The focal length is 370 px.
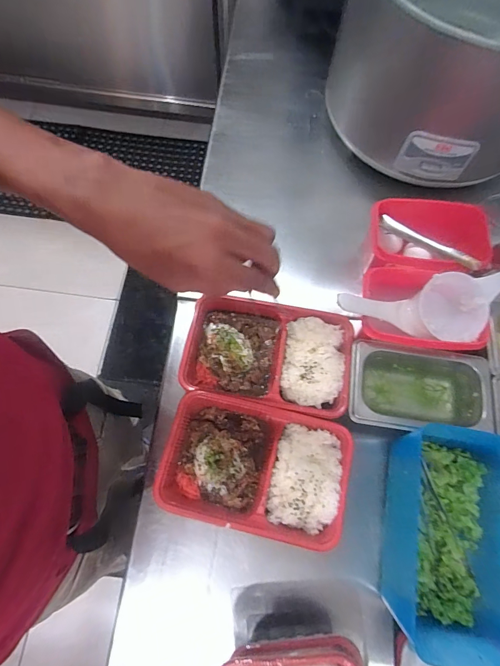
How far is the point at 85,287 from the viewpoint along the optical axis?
4.579 ft

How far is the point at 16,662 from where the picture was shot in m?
1.018

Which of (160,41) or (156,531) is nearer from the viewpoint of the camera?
(156,531)

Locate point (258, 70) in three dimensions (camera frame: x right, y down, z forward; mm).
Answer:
(16, -507, 698)

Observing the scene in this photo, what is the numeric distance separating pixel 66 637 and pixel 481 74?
1.608m

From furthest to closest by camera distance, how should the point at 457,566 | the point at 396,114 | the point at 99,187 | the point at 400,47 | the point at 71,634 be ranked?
1. the point at 71,634
2. the point at 396,114
3. the point at 400,47
4. the point at 457,566
5. the point at 99,187

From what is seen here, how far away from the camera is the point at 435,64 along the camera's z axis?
21.02 inches

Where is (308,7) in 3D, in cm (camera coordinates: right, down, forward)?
(11.4, -63.2, 70.0)

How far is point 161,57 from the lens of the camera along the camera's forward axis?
1359 millimetres

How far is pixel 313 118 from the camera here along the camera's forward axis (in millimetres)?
671

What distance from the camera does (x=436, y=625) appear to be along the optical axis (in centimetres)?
40.4

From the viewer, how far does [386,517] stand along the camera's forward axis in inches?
17.96

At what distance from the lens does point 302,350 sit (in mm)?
482

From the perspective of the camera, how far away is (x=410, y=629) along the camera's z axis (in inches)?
14.23

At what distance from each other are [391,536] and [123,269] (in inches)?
49.52

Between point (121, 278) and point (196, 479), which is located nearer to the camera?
point (196, 479)

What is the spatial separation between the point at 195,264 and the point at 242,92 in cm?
60.7

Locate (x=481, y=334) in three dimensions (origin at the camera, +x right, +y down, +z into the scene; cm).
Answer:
(28.6, 0.2, 44.8)

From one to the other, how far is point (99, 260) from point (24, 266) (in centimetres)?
29.7

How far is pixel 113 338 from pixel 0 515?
1.150 m

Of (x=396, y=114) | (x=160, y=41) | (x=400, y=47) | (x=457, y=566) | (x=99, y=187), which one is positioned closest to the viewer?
(x=99, y=187)

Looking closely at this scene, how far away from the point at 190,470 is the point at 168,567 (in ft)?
0.374

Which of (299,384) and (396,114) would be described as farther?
(396,114)
